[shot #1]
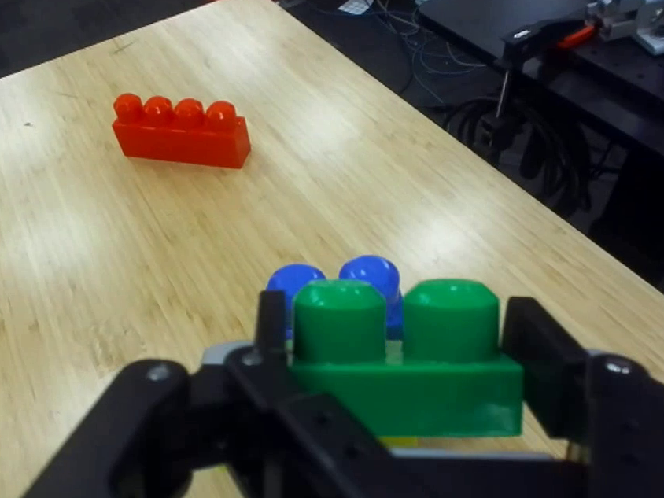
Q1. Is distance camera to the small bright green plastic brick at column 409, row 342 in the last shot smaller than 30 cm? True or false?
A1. true

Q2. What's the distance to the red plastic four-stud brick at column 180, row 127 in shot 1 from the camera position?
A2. approx. 53.7 cm

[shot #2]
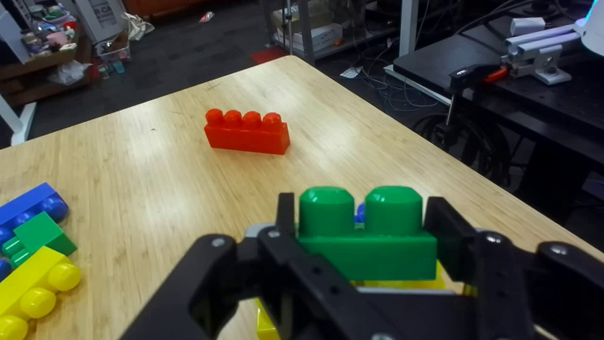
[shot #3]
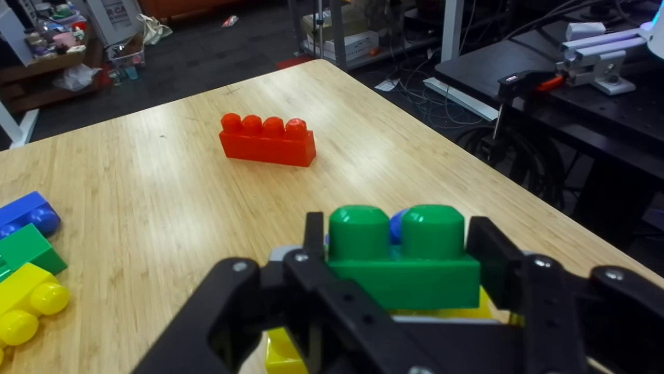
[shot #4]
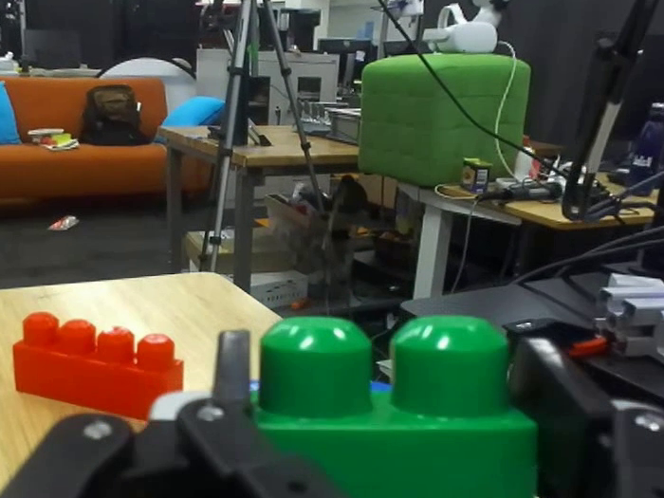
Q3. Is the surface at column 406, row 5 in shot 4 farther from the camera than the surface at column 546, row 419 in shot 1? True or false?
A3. true

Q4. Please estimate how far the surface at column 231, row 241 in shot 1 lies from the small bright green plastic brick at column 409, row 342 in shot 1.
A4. approx. 34.9 cm

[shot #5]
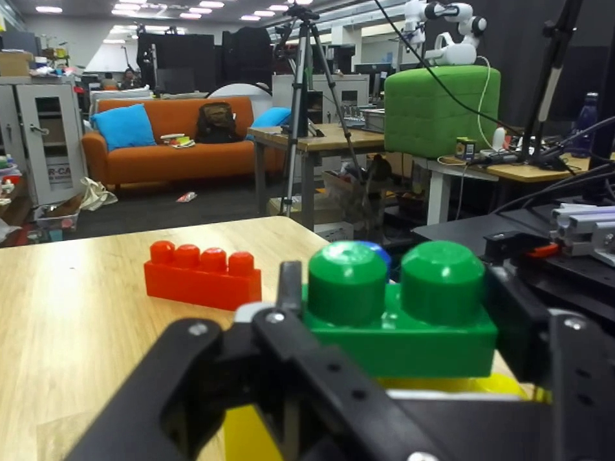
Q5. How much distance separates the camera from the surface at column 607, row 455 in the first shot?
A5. approx. 9.0 cm

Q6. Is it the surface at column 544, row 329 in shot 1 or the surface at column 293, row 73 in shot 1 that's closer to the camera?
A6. the surface at column 544, row 329 in shot 1

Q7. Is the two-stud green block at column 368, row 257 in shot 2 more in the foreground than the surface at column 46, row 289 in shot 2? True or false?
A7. true

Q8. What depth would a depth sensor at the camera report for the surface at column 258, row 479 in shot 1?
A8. approx. 10.9 cm

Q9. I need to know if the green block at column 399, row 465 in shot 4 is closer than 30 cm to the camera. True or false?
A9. true

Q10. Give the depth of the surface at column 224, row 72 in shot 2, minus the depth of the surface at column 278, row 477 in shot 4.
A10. 286.4 cm

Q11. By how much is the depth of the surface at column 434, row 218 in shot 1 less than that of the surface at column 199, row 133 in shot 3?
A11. 12.1 cm

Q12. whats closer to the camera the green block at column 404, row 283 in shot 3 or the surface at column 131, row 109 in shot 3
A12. the green block at column 404, row 283 in shot 3

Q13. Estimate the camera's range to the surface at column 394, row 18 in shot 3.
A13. approx. 288.9 cm

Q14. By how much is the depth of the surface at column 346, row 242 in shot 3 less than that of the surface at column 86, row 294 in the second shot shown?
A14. 22.8 cm

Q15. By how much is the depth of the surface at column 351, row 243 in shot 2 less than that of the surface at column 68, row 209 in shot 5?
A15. 358.7 cm

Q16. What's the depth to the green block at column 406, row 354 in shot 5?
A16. approx. 14.4 cm

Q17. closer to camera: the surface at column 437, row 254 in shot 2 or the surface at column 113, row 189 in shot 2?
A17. the surface at column 437, row 254 in shot 2

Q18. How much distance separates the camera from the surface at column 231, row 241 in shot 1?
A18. approx. 49.0 cm

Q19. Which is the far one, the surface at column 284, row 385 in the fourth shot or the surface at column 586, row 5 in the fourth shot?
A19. the surface at column 586, row 5 in the fourth shot

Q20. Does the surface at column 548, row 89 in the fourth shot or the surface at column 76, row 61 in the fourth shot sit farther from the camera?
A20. the surface at column 76, row 61 in the fourth shot

